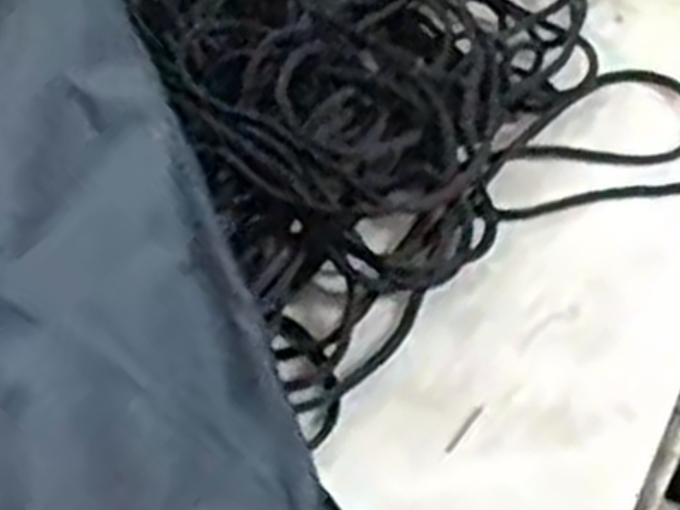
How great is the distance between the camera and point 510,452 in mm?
395

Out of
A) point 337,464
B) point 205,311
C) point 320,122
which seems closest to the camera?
point 205,311

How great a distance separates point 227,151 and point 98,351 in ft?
0.529

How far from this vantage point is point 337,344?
1.385 ft

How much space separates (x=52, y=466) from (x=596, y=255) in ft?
0.707

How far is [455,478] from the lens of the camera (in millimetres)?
391

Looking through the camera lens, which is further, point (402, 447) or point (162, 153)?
point (402, 447)

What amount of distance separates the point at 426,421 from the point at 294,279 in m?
0.067

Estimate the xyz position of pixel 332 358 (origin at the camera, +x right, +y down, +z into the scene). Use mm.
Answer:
(-2, 32, 420)

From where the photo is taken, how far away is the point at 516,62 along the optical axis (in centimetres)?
48.4

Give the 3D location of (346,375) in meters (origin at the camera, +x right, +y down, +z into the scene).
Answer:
(0.002, 0.038, 0.416)

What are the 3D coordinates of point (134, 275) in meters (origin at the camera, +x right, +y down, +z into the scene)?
(-0.048, 0.004, 0.316)

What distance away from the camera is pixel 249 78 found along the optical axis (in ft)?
1.507

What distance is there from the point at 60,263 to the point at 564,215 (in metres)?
0.193

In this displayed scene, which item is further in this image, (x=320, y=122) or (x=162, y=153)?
(x=320, y=122)

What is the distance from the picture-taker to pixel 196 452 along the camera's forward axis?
0.285 metres

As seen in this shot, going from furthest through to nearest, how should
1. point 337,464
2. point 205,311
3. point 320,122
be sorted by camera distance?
point 320,122 → point 337,464 → point 205,311

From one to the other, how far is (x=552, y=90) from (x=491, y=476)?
15.8 cm

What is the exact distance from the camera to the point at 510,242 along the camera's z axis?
43.8 centimetres

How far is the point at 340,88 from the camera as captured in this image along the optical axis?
45.7cm

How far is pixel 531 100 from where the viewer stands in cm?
46.7

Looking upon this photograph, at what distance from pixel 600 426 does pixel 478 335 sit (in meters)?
0.049
